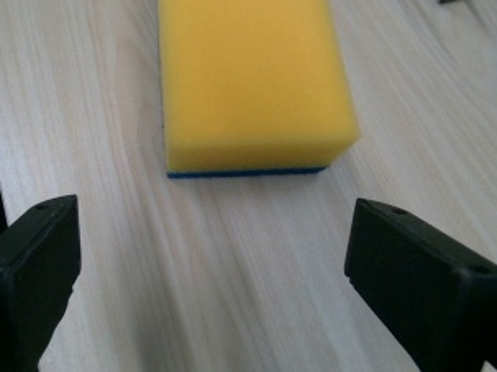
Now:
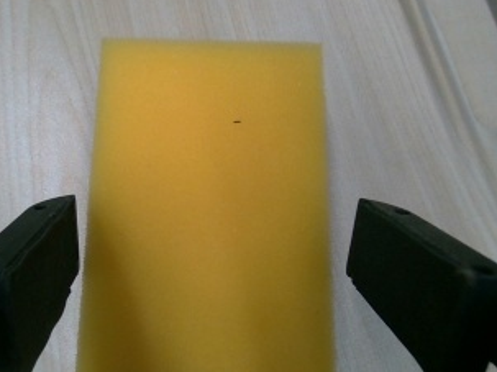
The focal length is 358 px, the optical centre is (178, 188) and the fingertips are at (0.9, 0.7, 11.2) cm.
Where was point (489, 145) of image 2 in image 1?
[428, 9]
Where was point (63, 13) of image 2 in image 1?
out of view
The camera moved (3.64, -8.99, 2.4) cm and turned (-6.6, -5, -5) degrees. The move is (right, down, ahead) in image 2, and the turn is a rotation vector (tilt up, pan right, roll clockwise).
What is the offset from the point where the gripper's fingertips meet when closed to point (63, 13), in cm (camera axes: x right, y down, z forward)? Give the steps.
Same point in image 1: out of view, so can't triangulate
Estimated depth: about 15.2 cm
Right of the camera = (x - centre x) * depth / focal length = (63 - 178) * 15.2 / 358 = -4.9 cm
Down from the camera = (y - centre y) * depth / focal length = (13 - 188) * 15.2 / 358 = -7.4 cm
From the fingertips = (right, down, depth) - fingertips = (-4.9, -7.4, 15.2) - (0.9, 0.7, 11.2) = (-5.8, -8.1, 4.0) cm
Is that point where the fingertips would close? no
